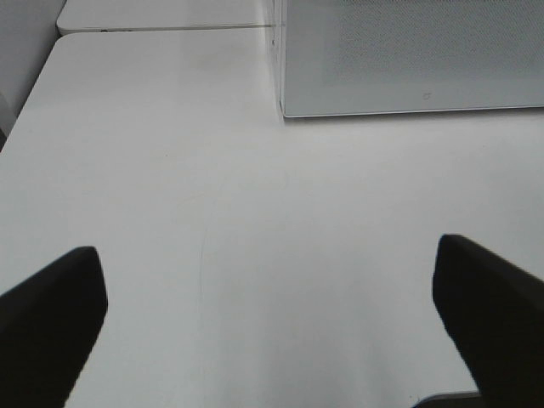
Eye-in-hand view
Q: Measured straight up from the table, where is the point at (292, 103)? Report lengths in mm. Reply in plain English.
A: Its height is 40 millimetres.
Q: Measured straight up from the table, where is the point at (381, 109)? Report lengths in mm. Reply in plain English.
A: It's 18 millimetres up.
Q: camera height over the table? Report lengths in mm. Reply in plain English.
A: It's 363 millimetres up.
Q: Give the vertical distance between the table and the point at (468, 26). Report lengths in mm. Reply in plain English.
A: Its height is 125 millimetres.
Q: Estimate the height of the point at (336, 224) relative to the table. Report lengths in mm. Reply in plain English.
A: Its height is 0 millimetres.
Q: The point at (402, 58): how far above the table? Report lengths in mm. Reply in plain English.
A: Its height is 90 millimetres.
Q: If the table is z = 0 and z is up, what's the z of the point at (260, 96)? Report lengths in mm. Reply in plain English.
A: It's 0 millimetres up.
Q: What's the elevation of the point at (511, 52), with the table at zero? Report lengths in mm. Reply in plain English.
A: It's 91 millimetres up.
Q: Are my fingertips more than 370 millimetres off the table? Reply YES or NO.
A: NO
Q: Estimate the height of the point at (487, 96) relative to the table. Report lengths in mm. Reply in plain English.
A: Its height is 29 millimetres.
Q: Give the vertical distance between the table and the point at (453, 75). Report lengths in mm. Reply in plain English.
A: Its height is 64 millimetres.
